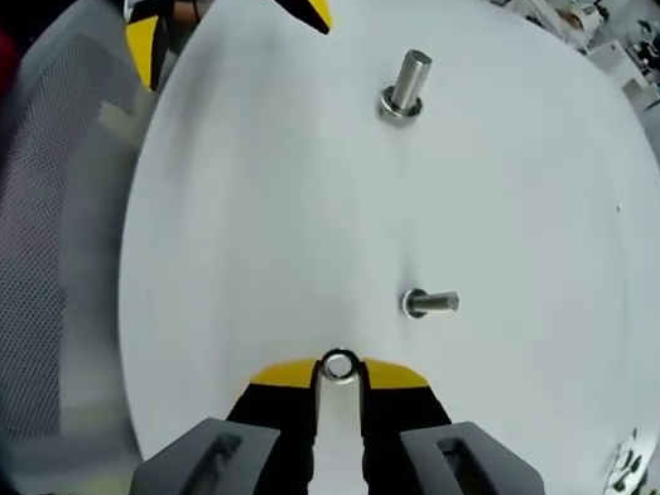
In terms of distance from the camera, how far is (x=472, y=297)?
6.93 inches

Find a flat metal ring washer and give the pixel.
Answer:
(340, 366)

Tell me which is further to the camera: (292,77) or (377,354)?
(292,77)

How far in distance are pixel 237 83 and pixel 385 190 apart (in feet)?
0.563

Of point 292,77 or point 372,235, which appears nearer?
point 372,235

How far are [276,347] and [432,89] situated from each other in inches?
10.43

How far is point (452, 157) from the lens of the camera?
20.0cm

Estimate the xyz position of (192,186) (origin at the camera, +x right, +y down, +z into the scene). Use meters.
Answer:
(-0.107, -0.047, 0.185)

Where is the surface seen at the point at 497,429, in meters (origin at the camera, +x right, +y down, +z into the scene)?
(0.142, 0.155, 0.153)

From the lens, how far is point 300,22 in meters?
0.236

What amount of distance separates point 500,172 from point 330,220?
163mm

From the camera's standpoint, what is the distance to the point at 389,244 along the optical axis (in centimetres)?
18.1

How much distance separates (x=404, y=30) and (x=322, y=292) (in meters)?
0.317

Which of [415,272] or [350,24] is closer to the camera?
[415,272]

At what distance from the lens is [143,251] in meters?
0.173

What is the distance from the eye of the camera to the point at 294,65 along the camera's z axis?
21.6 cm

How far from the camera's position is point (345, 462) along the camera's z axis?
14.7cm

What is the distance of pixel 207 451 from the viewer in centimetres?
4.5
